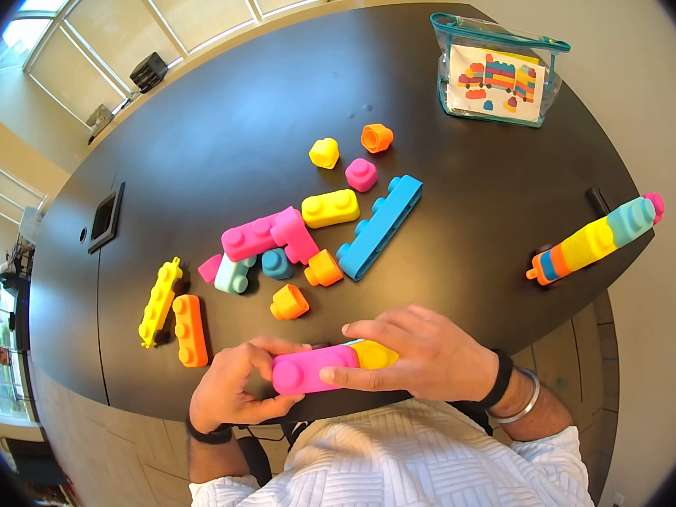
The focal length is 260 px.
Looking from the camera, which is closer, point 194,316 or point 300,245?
point 300,245

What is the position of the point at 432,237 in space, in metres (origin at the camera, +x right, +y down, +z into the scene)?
(0.148, -0.025, 0.391)

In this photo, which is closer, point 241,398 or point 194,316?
point 241,398

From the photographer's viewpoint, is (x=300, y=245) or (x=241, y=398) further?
(x=300, y=245)

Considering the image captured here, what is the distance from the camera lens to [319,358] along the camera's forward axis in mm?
234

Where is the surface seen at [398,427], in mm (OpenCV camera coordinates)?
(85, 248, 304)

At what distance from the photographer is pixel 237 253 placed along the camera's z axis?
380mm

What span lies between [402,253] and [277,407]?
281mm

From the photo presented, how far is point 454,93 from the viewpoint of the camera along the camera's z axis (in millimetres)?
410

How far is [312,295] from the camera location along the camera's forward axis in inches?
15.83

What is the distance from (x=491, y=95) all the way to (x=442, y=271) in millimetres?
379

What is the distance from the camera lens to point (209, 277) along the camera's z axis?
0.41 metres

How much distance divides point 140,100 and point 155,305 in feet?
8.01

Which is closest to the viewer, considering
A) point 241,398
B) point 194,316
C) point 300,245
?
point 241,398

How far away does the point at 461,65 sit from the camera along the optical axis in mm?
368

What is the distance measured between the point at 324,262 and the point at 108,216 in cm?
74.5

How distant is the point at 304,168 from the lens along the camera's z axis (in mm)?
487

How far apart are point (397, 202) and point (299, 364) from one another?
0.26 metres

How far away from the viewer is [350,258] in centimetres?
36.5

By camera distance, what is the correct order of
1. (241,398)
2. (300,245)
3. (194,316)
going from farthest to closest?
1. (194,316)
2. (300,245)
3. (241,398)

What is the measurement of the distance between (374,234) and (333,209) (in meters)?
0.08

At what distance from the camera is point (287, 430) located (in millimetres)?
492

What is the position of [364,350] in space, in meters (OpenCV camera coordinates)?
(0.028, 0.103, 0.264)
